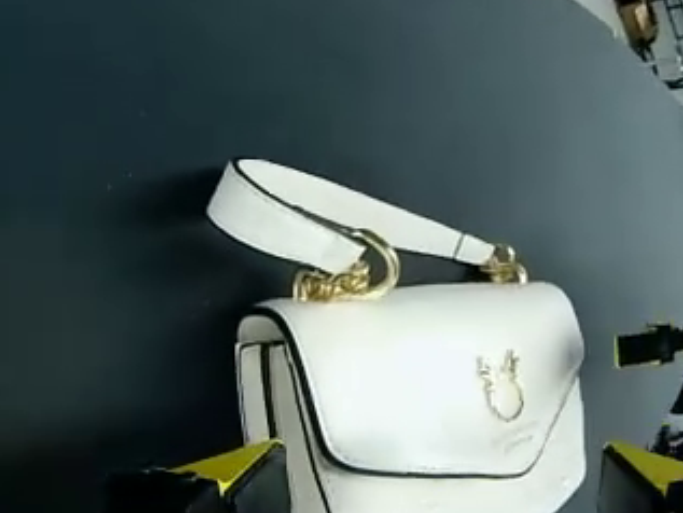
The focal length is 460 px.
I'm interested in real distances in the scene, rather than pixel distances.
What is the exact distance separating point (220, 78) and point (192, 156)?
0.040m

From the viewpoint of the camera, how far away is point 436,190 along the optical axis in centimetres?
27.0

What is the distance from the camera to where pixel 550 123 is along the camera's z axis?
0.388 m

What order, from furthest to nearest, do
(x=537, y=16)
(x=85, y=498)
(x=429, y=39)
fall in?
(x=537, y=16) → (x=429, y=39) → (x=85, y=498)

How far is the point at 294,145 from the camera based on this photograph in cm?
21.2

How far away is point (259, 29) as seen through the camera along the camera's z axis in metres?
0.205

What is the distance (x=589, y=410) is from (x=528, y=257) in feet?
0.590

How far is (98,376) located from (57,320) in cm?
2.5

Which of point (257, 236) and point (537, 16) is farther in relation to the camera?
point (537, 16)

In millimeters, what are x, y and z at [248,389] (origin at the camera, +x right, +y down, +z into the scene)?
(-37, 49, 167)

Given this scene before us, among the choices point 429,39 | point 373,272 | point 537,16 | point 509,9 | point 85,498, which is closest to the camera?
point 85,498

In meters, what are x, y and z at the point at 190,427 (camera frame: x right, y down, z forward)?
(-0.062, 0.064, 0.163)

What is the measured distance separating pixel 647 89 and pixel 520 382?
84.0cm

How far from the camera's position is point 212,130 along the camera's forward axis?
0.612 feet

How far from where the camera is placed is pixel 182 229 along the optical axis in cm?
17.5

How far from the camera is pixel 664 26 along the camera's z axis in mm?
3714

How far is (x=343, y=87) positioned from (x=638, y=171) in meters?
0.564

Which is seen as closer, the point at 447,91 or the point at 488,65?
the point at 447,91

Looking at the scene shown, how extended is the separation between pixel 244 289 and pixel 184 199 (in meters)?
0.045

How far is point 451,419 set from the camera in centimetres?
17.2

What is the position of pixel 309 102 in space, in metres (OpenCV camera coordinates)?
(-0.018, -0.077, 0.220)

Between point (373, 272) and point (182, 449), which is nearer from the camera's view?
point (182, 449)

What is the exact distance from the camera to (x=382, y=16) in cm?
25.9
